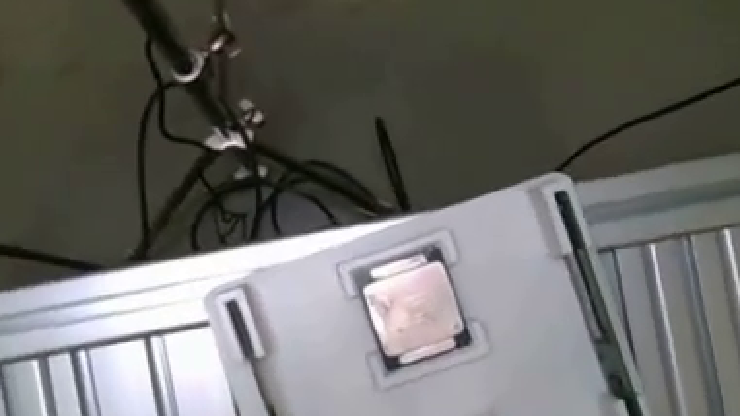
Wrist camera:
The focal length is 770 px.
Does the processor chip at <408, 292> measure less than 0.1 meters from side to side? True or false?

true

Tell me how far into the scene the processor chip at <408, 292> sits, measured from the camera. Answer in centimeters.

37.5 centimeters

